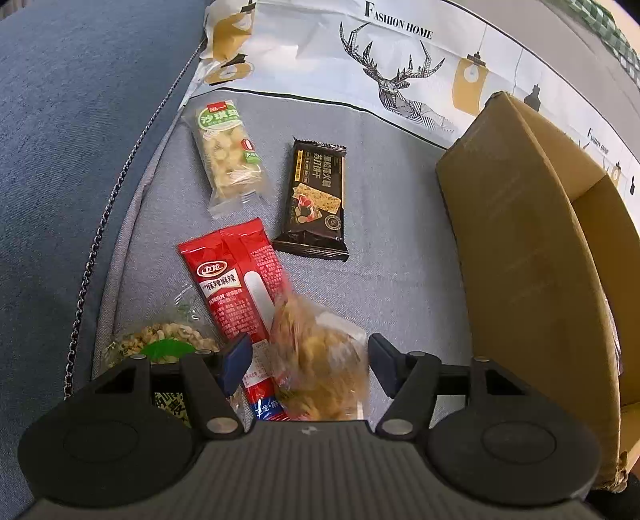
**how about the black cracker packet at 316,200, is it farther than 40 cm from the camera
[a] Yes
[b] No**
[b]

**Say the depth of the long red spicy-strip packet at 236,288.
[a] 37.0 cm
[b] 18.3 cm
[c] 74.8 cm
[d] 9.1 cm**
[b]

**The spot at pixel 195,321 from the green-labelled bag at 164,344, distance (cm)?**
3.2 cm

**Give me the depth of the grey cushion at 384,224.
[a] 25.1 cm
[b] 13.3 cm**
[a]

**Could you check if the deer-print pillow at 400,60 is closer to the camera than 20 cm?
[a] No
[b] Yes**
[a]

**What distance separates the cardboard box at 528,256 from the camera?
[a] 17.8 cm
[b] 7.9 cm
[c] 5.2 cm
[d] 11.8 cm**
[a]

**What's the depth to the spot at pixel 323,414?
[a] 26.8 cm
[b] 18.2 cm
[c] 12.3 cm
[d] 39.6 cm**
[c]

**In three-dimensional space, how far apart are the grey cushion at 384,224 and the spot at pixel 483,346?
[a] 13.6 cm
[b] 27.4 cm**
[a]

